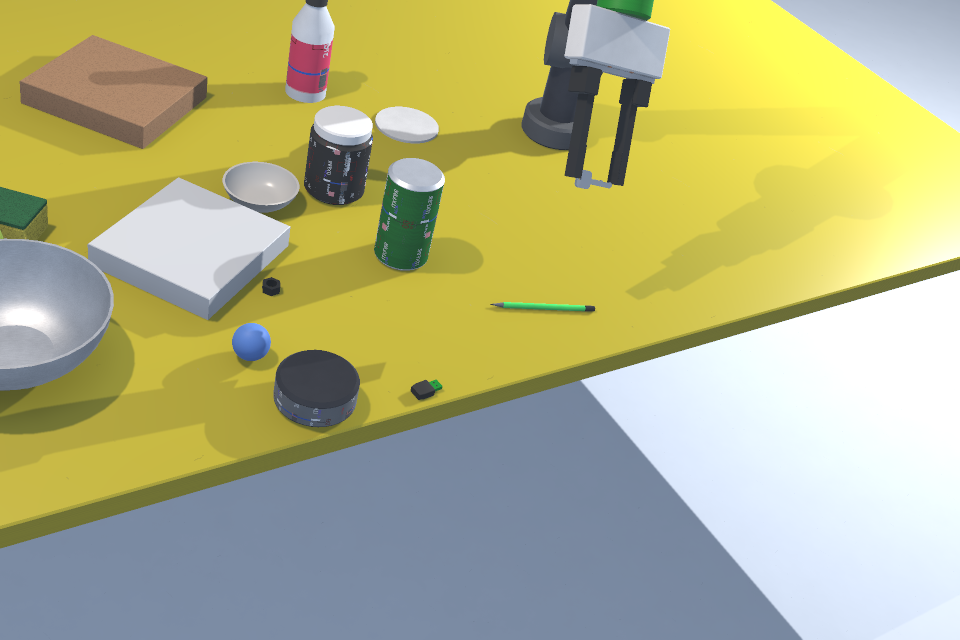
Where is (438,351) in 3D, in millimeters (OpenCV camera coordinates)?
(-46, 35, 1293)

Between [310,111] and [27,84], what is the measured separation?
14.52 inches

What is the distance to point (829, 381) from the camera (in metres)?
2.465

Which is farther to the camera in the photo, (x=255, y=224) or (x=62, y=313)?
(x=255, y=224)

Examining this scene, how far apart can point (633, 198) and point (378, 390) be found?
0.564 metres

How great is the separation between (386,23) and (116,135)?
0.563 m

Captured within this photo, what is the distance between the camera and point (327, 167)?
4.673 ft

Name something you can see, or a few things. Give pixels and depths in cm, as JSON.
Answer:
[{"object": "box", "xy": [114, 91], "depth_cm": 150.0}, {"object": "jar", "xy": [338, 155], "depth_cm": 141.2}]

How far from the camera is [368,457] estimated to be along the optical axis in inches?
80.10

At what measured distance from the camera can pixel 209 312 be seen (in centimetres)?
125.1

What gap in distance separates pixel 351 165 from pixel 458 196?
6.78 inches

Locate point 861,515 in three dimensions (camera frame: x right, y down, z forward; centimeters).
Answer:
(71.3, 36.5, 217.4)

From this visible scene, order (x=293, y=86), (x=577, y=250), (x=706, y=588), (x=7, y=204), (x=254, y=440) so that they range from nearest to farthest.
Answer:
(x=254, y=440)
(x=7, y=204)
(x=577, y=250)
(x=293, y=86)
(x=706, y=588)

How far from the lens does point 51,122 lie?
58.18 inches

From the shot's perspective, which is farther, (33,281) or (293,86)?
(293,86)

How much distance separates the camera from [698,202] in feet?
5.407

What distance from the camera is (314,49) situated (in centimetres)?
158.8

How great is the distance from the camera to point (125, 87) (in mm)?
1513
